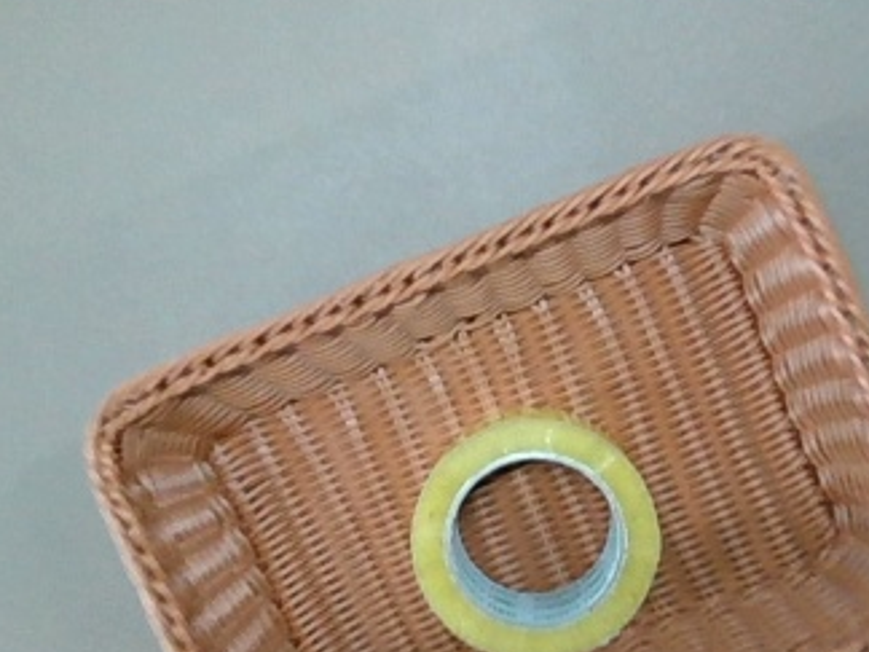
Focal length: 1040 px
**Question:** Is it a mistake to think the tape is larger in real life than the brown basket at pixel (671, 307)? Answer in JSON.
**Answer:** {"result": "yes"}

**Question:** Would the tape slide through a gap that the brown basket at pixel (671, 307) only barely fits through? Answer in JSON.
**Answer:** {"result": "yes"}

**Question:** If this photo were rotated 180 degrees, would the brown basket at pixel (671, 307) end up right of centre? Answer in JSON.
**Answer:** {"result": "no"}

